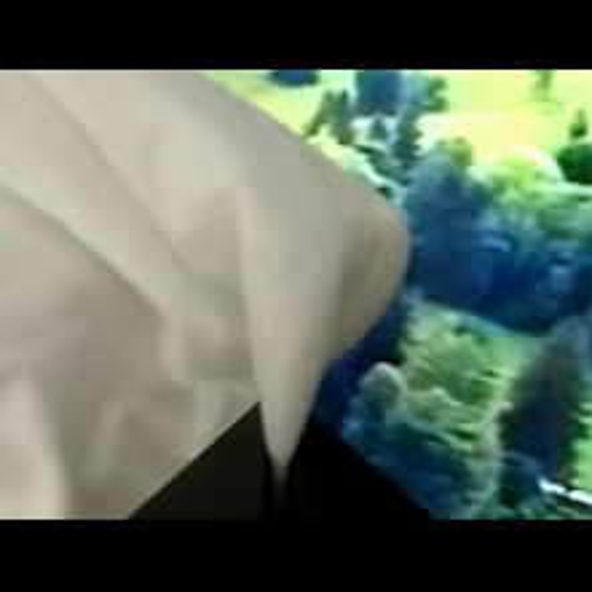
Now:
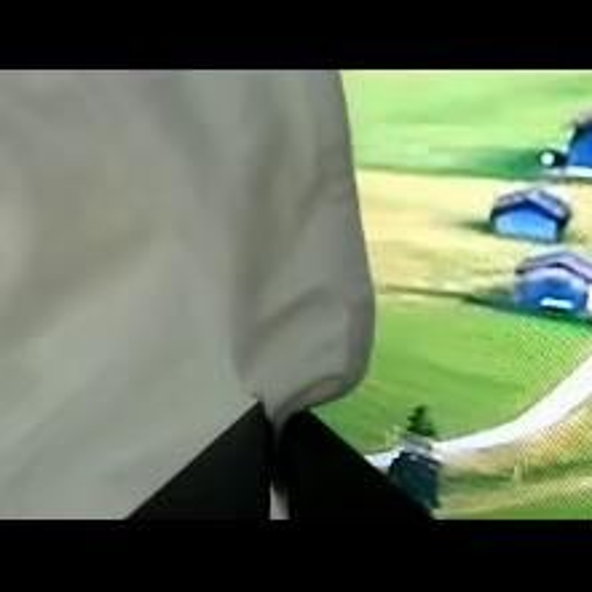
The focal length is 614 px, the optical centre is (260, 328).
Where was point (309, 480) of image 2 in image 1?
on the gripper
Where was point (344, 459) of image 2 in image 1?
on the gripper
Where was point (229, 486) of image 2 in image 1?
on the gripper
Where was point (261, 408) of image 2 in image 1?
on the gripper
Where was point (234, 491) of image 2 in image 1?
on the gripper
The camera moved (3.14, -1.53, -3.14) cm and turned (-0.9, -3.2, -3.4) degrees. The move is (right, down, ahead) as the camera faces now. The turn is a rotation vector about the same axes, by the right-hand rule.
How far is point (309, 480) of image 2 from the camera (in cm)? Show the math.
Match in image 1: it moves with the camera, so can't triangulate
Depth by eye ≈ 11.7 cm
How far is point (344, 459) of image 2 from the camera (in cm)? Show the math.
Match in image 1: it moves with the camera, so can't triangulate
Depth by eye ≈ 12.4 cm
